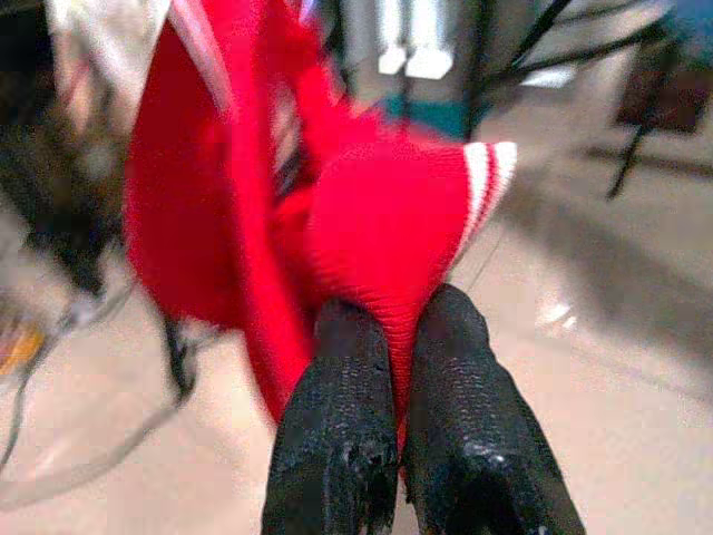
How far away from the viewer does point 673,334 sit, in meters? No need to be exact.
0.90 meters

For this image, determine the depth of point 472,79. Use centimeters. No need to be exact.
85 centimeters

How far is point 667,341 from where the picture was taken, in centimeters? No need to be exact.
89 centimeters

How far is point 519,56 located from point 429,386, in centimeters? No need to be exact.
93 centimeters

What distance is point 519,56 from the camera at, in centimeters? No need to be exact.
85 centimeters

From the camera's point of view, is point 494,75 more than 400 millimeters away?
yep

